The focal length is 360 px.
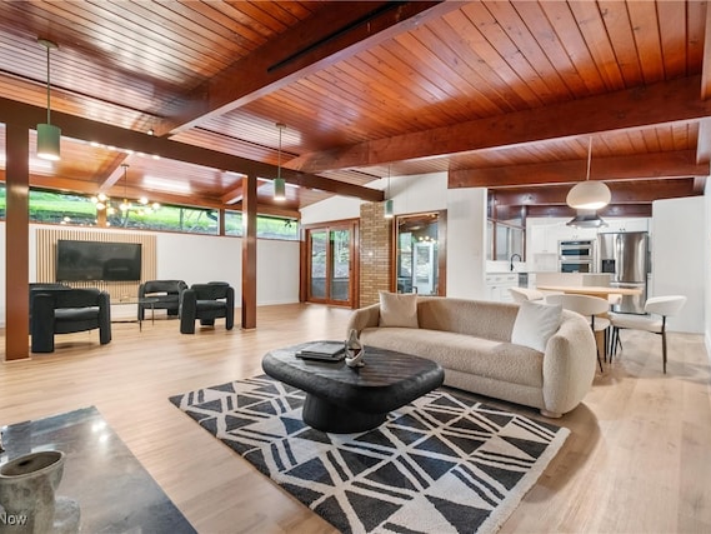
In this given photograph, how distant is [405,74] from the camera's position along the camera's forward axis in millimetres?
3277

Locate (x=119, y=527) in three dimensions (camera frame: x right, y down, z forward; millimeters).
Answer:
(-972, 1070, 1486)

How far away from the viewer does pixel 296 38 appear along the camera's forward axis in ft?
8.90

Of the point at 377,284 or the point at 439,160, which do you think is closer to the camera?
the point at 439,160

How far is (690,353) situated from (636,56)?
12.5 feet

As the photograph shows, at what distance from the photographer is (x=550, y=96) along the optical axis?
139 inches

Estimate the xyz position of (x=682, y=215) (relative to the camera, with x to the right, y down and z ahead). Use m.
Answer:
(5.47, -0.86, 5.98)

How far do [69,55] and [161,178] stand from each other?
4119 mm

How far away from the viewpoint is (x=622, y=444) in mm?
2248

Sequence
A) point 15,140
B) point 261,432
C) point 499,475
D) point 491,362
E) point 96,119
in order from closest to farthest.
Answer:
point 499,475, point 261,432, point 491,362, point 15,140, point 96,119

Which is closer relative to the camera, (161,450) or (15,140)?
(161,450)

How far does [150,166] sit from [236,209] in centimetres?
255

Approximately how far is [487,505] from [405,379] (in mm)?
720

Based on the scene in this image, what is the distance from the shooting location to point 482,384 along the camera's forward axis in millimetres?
2939

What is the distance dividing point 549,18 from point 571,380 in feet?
8.23

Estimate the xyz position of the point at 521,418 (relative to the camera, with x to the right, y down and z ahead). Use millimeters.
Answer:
(1208, 1098, 2605)

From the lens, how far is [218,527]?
1.52m

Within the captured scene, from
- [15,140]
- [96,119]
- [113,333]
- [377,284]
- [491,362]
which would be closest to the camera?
[491,362]

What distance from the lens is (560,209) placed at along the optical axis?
8403 millimetres

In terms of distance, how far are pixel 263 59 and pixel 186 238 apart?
6035 millimetres

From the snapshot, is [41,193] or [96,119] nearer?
[96,119]

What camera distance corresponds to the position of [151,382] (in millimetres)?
3307

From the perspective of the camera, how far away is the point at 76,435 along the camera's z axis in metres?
2.26
